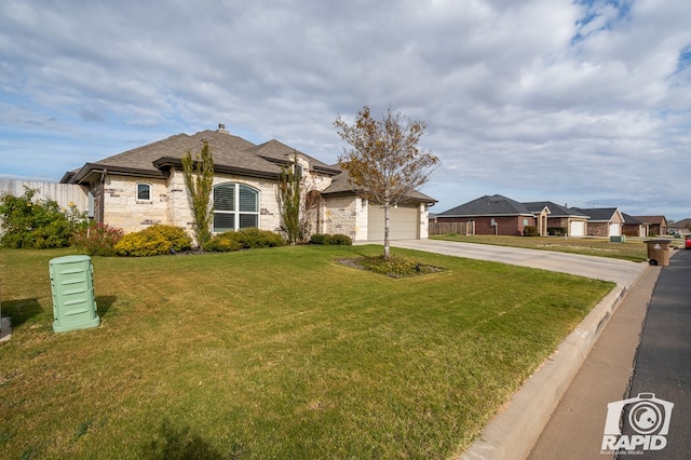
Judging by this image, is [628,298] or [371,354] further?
[628,298]

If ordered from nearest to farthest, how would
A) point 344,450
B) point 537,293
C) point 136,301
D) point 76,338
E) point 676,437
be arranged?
point 344,450 → point 676,437 → point 76,338 → point 136,301 → point 537,293

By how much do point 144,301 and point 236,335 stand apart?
2.49 metres

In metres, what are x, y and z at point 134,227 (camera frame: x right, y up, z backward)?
(-8.80, 0.11, -13.05)

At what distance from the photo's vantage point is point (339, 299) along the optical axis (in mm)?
5934

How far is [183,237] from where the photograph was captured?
40.3 feet

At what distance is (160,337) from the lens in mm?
4016

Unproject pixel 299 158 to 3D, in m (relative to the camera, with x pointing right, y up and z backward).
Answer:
(-2.54, 3.97, -17.33)

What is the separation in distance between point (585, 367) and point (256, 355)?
4.14 metres

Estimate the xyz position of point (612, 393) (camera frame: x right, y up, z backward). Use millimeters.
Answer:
(2888, -1768, -3383)

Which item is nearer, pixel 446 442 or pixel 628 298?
pixel 446 442

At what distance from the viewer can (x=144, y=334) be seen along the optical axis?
4113 millimetres

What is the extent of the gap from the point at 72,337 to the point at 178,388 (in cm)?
221

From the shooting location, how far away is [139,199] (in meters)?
13.2

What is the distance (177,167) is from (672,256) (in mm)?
27942

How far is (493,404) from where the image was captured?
2.79 m

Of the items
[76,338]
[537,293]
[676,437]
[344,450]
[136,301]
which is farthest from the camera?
[537,293]

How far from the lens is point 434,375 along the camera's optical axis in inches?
127

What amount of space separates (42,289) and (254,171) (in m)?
9.37

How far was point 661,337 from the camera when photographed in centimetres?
496

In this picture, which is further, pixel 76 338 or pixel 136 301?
pixel 136 301

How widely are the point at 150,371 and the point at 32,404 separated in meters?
0.84

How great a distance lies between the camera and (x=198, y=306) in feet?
17.5
